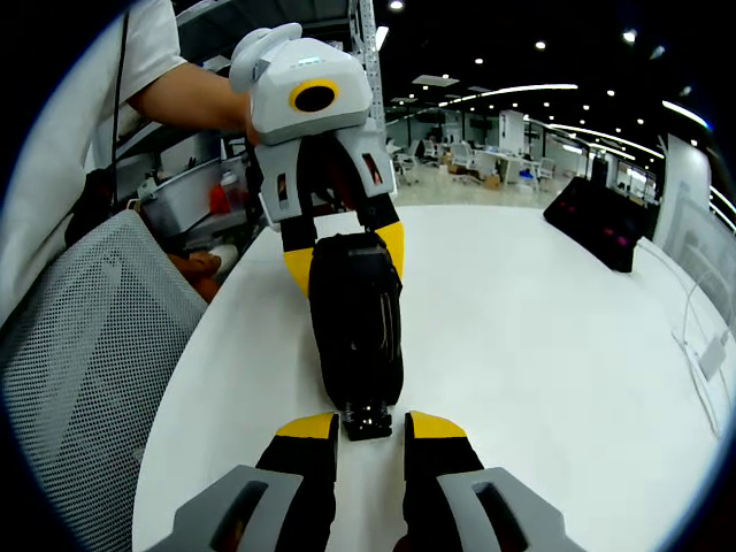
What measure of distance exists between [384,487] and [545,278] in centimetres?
26.3

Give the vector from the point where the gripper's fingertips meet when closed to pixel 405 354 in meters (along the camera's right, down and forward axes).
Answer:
(0.020, -0.017, 0.044)

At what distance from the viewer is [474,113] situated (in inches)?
161.08

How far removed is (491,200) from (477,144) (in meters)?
2.812

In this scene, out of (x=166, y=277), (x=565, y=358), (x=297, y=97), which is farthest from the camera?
(x=166, y=277)

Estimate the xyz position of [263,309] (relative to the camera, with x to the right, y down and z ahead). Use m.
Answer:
(-0.107, 0.017, 0.224)

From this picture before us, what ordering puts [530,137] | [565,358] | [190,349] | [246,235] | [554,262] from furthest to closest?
[530,137], [246,235], [554,262], [190,349], [565,358]

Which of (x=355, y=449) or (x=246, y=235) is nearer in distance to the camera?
(x=355, y=449)

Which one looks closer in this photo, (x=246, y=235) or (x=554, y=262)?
(x=554, y=262)

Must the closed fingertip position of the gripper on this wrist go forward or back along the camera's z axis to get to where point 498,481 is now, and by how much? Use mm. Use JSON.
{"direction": "back", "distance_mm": 82}

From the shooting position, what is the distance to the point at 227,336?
0.641 feet

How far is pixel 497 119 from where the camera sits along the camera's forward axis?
395.7 cm

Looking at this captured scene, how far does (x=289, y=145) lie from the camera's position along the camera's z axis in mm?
139

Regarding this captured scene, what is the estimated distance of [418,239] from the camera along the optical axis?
1.059ft

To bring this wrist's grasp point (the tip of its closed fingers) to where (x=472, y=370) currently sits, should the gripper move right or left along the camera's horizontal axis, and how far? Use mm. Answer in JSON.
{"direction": "right", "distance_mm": 65}

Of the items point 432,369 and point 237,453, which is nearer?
point 237,453

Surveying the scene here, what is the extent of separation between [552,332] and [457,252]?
0.156m

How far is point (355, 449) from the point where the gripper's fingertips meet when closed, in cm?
3.0

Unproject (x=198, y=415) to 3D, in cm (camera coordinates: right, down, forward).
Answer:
(-12.6, 8.9, 12.7)

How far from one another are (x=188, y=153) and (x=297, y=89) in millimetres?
2550

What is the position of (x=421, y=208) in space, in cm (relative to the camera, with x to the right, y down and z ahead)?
(9.5, -16.0, 43.8)

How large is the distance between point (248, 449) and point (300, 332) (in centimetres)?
10.5

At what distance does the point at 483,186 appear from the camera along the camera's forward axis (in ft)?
10.969

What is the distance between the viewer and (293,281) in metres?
0.264

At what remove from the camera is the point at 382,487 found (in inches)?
3.78

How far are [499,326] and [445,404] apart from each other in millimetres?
88

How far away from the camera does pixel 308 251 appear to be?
153 mm
